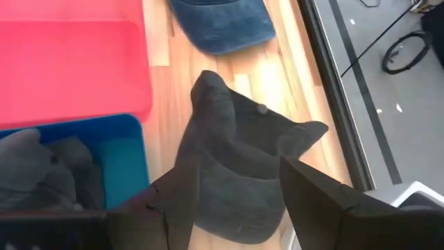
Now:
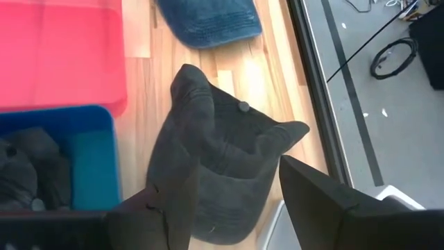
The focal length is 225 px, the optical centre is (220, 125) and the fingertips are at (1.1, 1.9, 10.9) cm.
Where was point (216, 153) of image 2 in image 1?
[238, 156]
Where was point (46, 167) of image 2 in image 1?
[81, 173]
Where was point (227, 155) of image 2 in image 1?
[249, 157]
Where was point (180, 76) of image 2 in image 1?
[201, 83]
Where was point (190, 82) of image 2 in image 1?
[210, 88]
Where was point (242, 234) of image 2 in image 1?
[267, 233]
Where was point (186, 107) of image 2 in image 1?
[208, 112]
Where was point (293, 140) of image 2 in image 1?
[312, 140]
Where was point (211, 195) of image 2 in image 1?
[236, 196]
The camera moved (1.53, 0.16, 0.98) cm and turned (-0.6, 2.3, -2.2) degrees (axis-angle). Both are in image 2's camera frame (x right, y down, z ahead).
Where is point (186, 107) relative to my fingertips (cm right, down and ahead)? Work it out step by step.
In image 1: (208, 112)
Lens distortion: small, but the parallax is too slight for a reliable depth
Estimated depth ≈ 27.6 cm
Right of the camera = (x - centre x) · depth / focal length = (186 - 220) · 27.6 / 225 = -4.2 cm
Down from the camera = (y - centre y) · depth / focal length = (107 - 125) · 27.6 / 225 = -2.2 cm
Offset = (right, down, depth) - fingertips = (-4.2, -2.2, 27.6) - (1.1, 1.9, 10.9) = (-5.3, -4.1, 16.7) cm
Between the fingers? no
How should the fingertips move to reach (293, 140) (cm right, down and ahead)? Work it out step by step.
In image 1: (312, 140)
Lens distortion: small
With the camera's turn undone = (312, 140) rotated by (0.6, -2.3, 2.2) degrees = (301, 141)
Parallax in x = 301 - 293 = 8 px, too small to triangulate
Estimated depth ≈ 29.2 cm
Right of the camera = (x - centre x) · depth / focal length = (293 - 220) · 29.2 / 225 = 9.5 cm
Down from the camera = (y - centre y) · depth / focal length = (140 - 125) · 29.2 / 225 = 1.9 cm
Offset = (right, down, depth) - fingertips = (9.5, 1.9, 29.2) - (1.1, 1.9, 10.9) = (8.4, 0.0, 18.3) cm
Between the fingers? no
